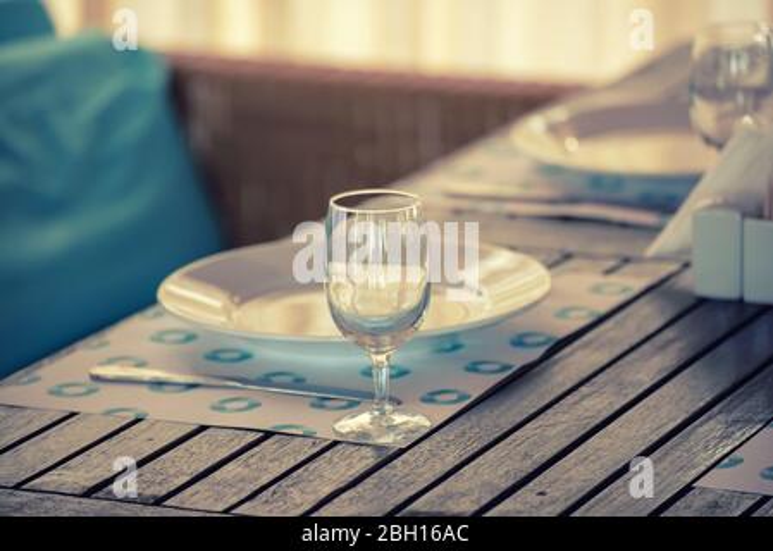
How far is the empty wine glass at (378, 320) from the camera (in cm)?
175.3
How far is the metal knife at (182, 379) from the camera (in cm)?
190.0
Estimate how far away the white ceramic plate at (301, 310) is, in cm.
203.1
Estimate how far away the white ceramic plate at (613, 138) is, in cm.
255.7
